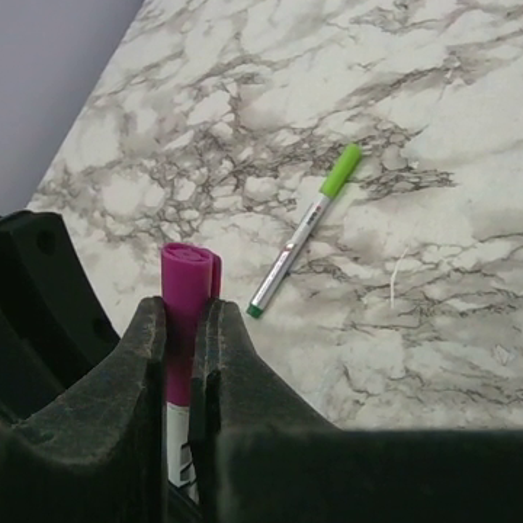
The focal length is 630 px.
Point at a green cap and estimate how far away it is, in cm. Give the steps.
Location: (350, 154)
Edges: (325, 195), (358, 146)
Size in the image = sqrt((358 - 325)**2 + (195 - 146)**2) = 59 px
Real size ~ 4.2 cm
Depth = focal length * real size / size in the image = 630 * 4.2 / 59 = 44.8 cm
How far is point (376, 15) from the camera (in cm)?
52.5
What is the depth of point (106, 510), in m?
0.051
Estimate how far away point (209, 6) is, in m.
0.734
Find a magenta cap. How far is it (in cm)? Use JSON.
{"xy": [188, 260], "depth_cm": 13.7}
